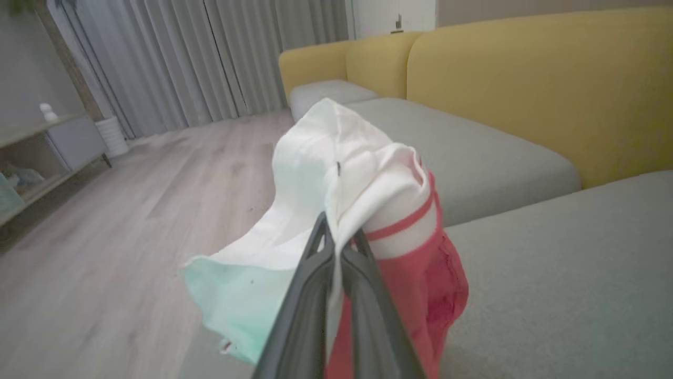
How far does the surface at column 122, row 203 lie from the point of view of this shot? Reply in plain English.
Depth: 1.58 meters.
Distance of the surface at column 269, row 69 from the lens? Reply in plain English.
Estimated at 3.10 meters.
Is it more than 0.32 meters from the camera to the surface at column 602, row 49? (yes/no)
yes
